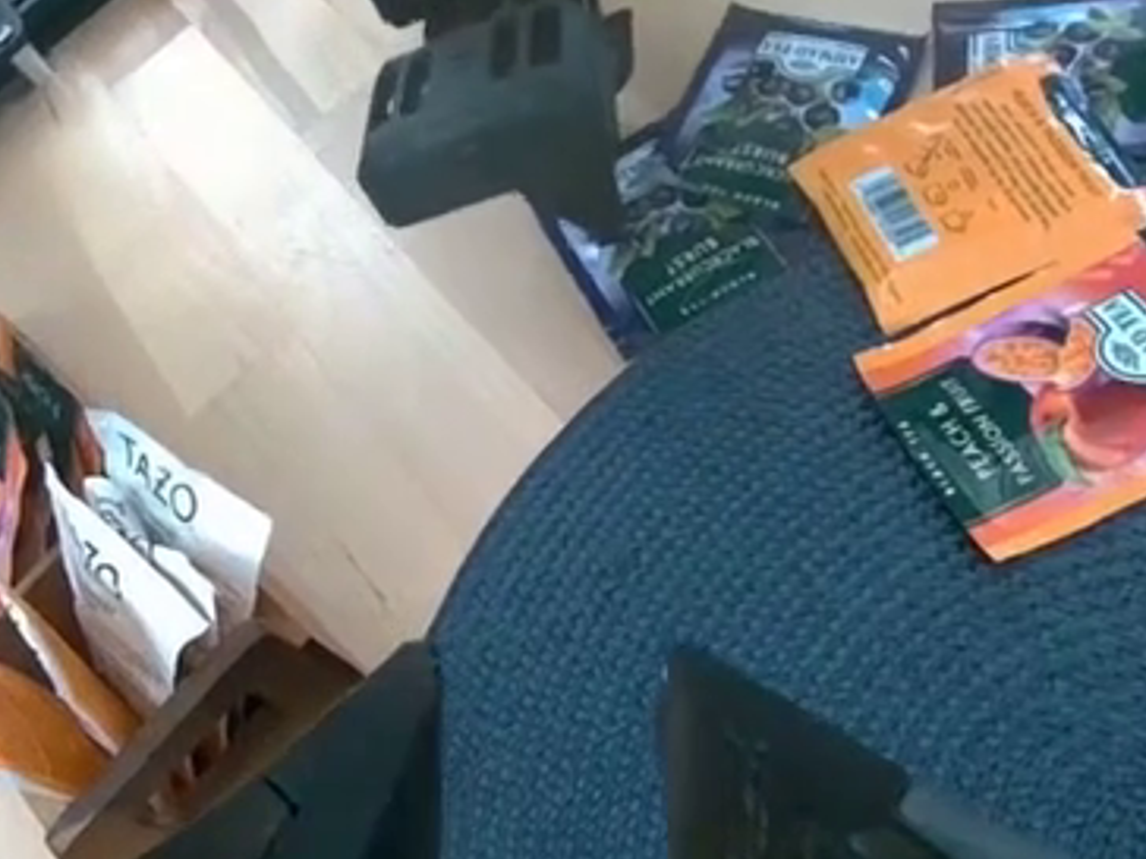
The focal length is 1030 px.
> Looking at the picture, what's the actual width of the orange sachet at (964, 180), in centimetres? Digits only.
7.5
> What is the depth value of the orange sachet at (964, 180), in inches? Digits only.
10.9
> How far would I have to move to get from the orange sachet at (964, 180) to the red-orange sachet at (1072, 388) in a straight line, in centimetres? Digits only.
6.9
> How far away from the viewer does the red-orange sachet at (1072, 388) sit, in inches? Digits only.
9.8
